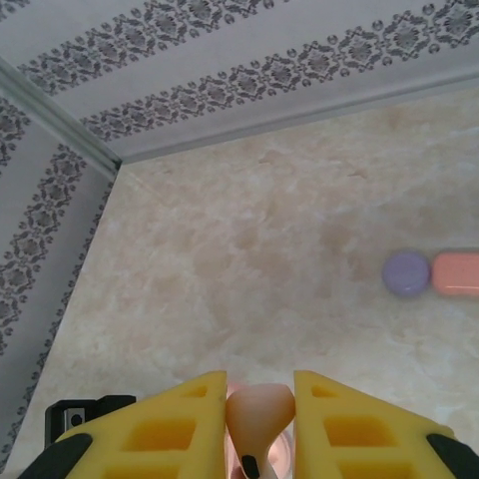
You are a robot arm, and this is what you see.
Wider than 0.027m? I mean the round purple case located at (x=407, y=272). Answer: yes
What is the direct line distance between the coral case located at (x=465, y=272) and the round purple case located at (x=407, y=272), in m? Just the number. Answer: 0.055
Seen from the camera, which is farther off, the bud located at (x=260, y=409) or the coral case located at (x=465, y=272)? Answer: coral case
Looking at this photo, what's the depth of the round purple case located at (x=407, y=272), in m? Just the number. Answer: 0.415
